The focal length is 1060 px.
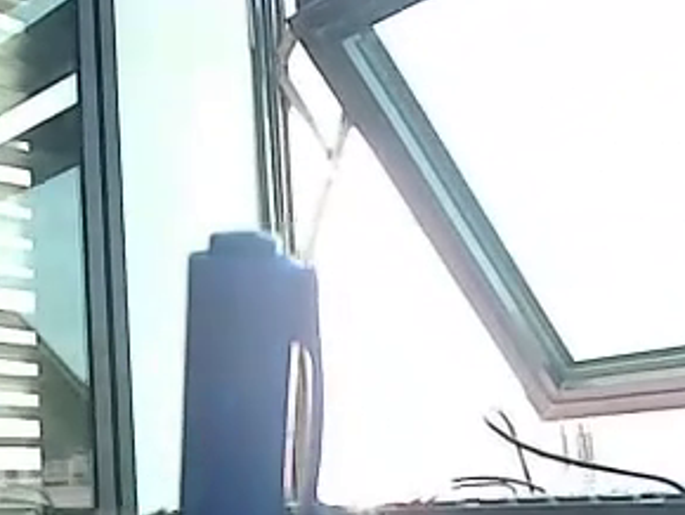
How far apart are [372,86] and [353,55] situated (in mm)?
36

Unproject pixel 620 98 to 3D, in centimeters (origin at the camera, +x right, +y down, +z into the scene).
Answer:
(25.5, -14.6, 100.7)

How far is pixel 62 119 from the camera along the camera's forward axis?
36.55 inches

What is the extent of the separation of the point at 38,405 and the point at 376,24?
0.52m

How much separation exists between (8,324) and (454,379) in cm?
49.4

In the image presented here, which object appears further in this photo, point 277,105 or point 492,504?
point 277,105

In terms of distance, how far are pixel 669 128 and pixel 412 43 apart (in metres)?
0.27

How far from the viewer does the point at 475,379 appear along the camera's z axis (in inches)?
45.85

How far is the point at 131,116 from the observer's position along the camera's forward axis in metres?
0.93

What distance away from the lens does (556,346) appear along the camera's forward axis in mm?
1209

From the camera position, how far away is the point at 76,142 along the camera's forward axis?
3.060 feet

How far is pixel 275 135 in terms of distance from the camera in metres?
1.04

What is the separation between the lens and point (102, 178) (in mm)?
891

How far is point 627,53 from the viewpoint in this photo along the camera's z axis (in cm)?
98.0

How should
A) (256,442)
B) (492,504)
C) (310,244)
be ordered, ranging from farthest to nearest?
(310,244) > (492,504) > (256,442)

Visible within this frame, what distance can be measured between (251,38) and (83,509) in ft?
1.57

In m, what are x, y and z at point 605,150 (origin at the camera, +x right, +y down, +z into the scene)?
(0.252, -0.102, 1.044)

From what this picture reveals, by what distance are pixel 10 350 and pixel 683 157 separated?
2.035 ft

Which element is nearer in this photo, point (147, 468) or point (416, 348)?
point (147, 468)

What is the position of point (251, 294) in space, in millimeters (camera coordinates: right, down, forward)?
(-11, 4, 123)

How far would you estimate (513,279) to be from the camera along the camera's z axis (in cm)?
118.5

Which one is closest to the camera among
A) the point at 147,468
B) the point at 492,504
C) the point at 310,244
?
the point at 492,504

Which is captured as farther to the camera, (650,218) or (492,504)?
(650,218)
